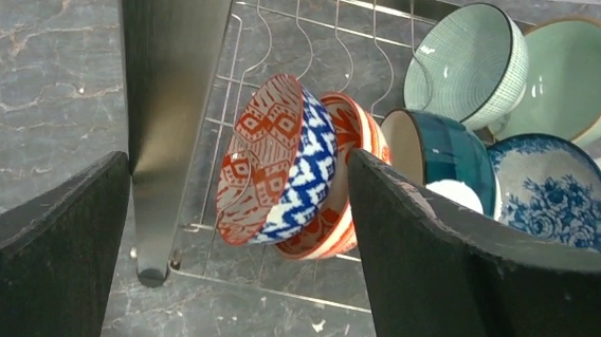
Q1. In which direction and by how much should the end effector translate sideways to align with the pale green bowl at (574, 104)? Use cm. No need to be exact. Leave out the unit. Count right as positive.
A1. 27

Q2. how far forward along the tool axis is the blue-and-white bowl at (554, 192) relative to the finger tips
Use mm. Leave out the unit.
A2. 76

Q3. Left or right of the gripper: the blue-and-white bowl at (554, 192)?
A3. right

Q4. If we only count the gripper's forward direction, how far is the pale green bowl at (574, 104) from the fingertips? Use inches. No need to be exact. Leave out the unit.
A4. 6

